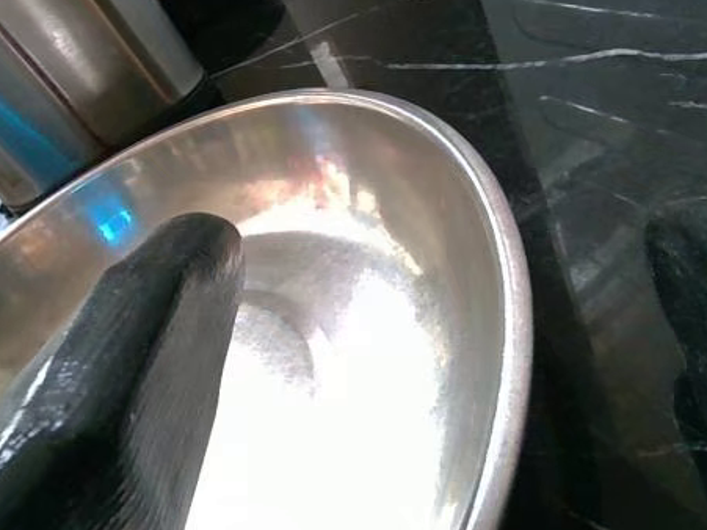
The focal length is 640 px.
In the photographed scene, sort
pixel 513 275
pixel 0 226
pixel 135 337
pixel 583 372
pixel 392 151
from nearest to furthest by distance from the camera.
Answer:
pixel 135 337 < pixel 513 275 < pixel 583 372 < pixel 392 151 < pixel 0 226

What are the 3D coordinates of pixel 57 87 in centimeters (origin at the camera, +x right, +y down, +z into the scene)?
(-12.0, -7.2, 24.1)

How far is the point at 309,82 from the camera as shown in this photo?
0.26m

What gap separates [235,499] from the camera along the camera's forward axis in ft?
0.44

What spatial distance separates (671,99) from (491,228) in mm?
95

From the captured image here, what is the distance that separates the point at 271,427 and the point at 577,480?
0.07 metres

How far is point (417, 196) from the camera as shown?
0.14 meters

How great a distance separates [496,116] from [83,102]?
16.8 cm

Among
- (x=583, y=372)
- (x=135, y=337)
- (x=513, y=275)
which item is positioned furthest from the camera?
(x=583, y=372)

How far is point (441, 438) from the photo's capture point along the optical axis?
0.391ft

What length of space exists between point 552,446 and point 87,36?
0.22 meters

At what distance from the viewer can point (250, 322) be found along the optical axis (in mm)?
166

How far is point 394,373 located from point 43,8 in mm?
195

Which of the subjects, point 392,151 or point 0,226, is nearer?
point 392,151

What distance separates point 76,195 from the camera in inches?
7.86

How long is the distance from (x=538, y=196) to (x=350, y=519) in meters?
0.09

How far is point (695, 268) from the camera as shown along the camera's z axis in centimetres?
8.6

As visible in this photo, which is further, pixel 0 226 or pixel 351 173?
pixel 0 226

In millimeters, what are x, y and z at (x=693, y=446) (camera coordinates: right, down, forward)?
(56, 30, 105)

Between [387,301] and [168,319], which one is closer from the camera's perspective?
[168,319]

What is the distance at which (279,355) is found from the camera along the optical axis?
15.5 centimetres

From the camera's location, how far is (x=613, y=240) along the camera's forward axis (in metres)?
0.14

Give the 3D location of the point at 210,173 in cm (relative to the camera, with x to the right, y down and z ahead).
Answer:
(-4.6, -2.9, 19.3)
